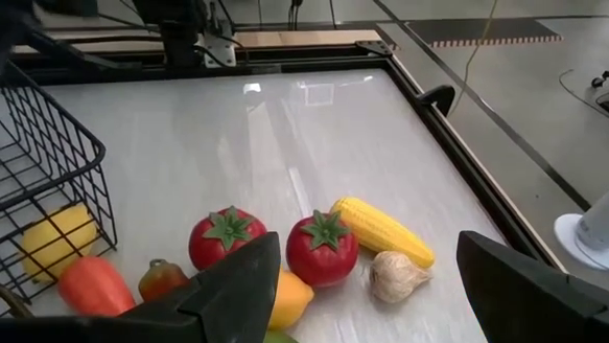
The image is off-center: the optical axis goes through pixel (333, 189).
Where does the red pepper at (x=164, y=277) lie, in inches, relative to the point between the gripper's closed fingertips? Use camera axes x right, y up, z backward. (-6.4, -2.3, -7.4)
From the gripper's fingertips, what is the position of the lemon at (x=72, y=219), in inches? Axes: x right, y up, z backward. (-10.0, -0.3, -7.8)
